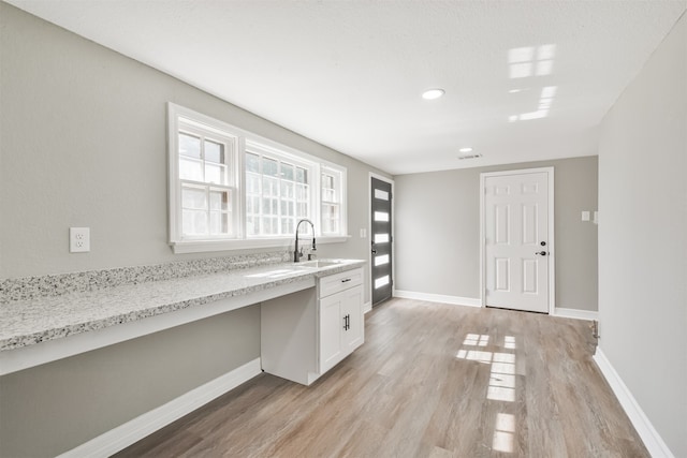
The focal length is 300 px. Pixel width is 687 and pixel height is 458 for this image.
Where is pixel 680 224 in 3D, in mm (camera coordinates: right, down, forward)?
(1638, -21, 1458)

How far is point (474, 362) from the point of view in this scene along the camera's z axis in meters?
2.79

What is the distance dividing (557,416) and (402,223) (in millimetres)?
3698

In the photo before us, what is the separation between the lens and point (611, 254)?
2.45m

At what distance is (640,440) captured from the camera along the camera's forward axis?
1746mm

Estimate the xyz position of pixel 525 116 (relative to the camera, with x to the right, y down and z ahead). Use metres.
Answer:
(1.65, -1.02, 2.72)

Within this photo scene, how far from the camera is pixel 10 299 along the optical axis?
53.5 inches

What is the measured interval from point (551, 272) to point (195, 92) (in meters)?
4.84

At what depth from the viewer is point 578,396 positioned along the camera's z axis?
2205 millimetres

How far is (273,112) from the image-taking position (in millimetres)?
2592

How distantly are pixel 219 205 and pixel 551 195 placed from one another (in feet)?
14.5

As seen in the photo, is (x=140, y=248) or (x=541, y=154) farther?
(x=541, y=154)

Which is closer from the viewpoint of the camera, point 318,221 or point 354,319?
point 354,319

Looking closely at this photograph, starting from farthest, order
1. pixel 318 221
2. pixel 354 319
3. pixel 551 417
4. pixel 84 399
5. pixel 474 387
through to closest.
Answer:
pixel 318 221
pixel 354 319
pixel 474 387
pixel 551 417
pixel 84 399

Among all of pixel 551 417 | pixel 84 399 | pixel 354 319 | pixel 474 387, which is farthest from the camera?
pixel 354 319

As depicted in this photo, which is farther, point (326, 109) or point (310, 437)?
point (326, 109)

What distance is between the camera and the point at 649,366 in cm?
175

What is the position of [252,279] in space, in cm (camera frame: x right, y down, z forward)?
(-61, 34, 200)

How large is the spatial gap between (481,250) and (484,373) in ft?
8.33

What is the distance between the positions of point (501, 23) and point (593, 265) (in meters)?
4.00

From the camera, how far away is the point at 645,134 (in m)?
1.86

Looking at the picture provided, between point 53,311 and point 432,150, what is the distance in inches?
148

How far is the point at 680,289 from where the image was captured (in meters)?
1.46
